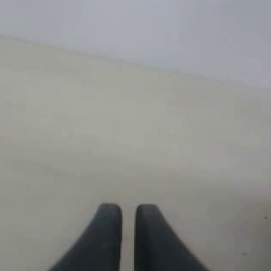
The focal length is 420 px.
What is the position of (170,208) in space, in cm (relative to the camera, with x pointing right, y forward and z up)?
(3.3, 40.9, -7.0)

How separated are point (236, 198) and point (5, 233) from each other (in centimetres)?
23.0

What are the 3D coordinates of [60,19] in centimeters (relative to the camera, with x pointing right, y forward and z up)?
(-11.7, 67.4, 18.3)

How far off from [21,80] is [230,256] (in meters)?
0.36

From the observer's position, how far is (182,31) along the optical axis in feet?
2.18

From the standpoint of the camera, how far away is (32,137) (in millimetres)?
467

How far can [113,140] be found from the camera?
49.2cm

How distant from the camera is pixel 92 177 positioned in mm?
427

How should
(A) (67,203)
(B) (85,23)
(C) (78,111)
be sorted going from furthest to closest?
(B) (85,23) → (C) (78,111) → (A) (67,203)

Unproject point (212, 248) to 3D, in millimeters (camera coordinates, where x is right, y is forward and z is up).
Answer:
(68, 375, -99)

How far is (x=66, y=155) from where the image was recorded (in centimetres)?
45.0

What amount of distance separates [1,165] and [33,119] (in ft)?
0.32

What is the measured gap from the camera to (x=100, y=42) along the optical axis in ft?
2.26

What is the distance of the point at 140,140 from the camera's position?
1.649 ft

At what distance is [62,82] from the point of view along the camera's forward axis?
59.5 cm

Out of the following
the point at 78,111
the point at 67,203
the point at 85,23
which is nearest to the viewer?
the point at 67,203

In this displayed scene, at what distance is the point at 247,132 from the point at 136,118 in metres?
0.15

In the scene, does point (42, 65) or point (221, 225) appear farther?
point (42, 65)

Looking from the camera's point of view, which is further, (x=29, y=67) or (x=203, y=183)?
(x=29, y=67)

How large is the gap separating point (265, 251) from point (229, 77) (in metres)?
0.38

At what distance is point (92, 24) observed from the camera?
67.4 cm

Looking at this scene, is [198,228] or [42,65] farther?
[42,65]

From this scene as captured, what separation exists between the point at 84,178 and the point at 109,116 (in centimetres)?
13.4
